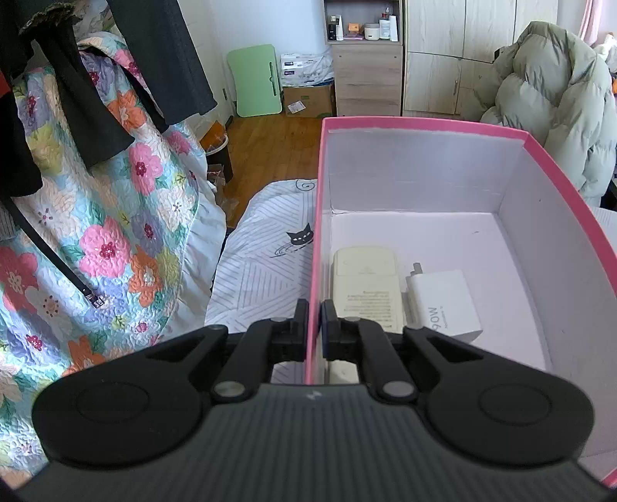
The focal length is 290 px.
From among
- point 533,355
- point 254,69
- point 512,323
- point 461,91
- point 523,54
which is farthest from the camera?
point 254,69

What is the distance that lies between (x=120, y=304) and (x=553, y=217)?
0.885 metres

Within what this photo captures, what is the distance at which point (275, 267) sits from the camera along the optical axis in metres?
0.262

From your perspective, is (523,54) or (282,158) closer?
(523,54)

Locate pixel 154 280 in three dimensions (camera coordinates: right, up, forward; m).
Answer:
(-0.462, -0.118, 0.751)

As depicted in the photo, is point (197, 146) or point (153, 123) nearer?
point (153, 123)

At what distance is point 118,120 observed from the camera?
2.171ft

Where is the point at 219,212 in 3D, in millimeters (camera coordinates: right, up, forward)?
(-362, 108, 1095)

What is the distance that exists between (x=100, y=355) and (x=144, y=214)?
453mm

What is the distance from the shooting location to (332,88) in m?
1.836

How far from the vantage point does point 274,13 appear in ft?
5.117

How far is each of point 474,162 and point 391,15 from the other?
1.819 m

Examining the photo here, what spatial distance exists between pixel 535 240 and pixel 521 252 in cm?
2.8

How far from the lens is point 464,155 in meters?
0.233

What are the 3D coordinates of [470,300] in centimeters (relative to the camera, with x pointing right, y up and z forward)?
(12.2, -4.6, 19.3)

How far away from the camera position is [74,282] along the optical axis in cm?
49.9

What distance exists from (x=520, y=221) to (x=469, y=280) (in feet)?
0.276

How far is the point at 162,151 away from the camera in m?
0.826

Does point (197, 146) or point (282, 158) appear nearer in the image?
point (197, 146)

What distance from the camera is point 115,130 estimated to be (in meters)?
0.586

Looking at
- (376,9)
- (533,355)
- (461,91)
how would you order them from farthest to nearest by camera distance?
(461,91) > (376,9) > (533,355)

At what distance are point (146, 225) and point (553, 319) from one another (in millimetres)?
964

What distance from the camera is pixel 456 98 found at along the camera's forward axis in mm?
1613
